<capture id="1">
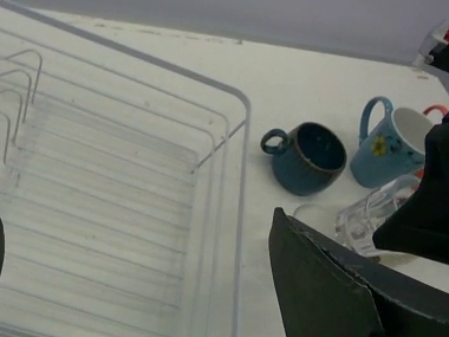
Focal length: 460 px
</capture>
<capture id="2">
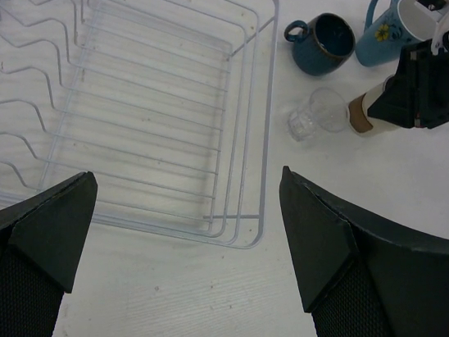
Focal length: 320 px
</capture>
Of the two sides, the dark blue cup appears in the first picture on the right.
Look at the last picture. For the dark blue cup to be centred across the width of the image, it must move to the left.
